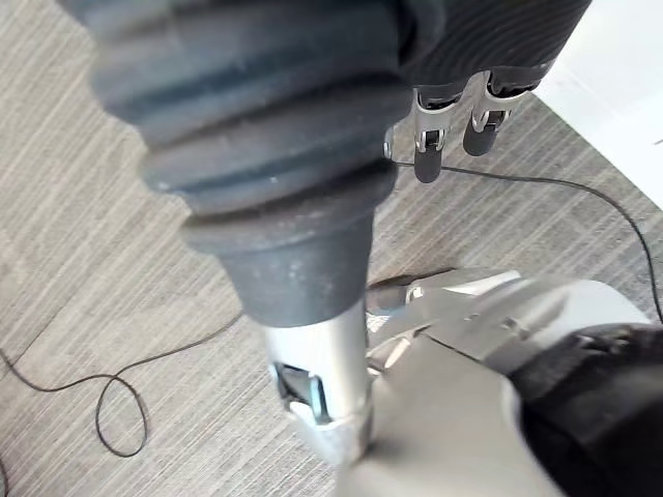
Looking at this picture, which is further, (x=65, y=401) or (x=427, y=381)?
(x=65, y=401)

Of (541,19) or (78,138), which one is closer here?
(541,19)

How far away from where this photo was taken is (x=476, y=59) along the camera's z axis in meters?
0.092

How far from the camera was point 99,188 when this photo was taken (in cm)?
69.3

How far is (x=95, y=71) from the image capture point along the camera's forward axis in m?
0.045

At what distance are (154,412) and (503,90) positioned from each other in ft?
2.682

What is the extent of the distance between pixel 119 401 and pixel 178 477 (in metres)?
0.213

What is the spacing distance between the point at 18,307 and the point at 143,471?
48.8cm

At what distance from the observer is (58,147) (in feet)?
2.331

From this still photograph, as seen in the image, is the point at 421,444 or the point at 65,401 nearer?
the point at 421,444

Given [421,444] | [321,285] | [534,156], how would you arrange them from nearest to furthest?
[321,285] < [421,444] < [534,156]

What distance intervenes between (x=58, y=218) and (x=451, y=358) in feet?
2.971

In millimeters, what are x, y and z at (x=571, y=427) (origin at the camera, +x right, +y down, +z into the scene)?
(61, 41, 77)

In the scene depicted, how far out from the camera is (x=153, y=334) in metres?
0.679

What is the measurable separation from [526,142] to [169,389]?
87.5 cm

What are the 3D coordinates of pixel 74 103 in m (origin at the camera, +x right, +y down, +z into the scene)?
(-0.571, -0.359, 0.704)

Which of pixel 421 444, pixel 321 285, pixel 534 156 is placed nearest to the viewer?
pixel 321 285

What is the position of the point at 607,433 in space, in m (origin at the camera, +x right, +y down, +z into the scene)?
(0.067, 0.041, 0.073)

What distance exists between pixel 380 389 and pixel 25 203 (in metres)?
0.976

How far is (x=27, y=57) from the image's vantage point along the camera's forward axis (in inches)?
28.58

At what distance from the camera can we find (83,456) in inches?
28.14

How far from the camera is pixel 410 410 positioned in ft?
0.274

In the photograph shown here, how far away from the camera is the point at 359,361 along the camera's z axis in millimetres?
65
